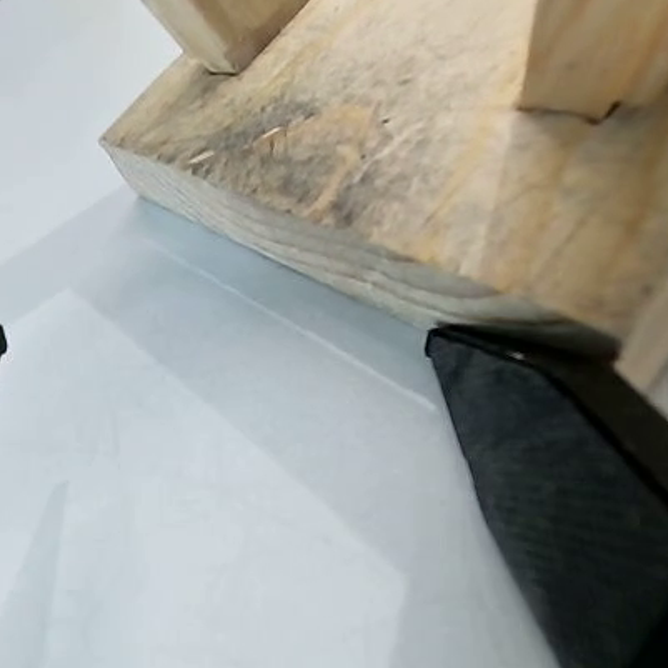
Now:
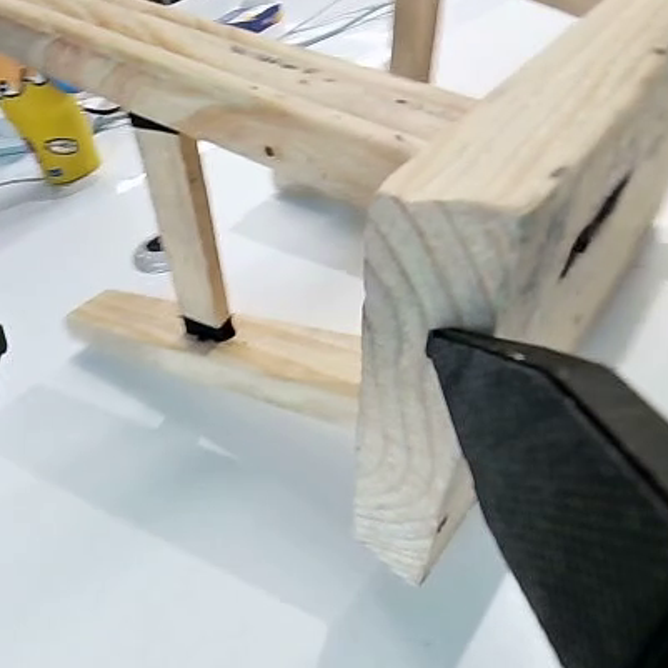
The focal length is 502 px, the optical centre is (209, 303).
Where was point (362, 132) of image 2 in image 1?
out of view
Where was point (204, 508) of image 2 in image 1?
hidden
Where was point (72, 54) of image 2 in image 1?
out of view
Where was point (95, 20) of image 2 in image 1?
out of view
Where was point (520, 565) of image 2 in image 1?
on the gripper
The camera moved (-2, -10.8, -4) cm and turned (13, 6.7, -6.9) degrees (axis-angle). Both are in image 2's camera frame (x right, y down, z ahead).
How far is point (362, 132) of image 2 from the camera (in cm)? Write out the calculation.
In image 1: out of view, so can't triangulate
Depth ≈ 11.3 cm
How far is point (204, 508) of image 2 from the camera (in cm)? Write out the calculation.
In image 1: hidden, so can't triangulate
Depth ≈ 21.2 cm
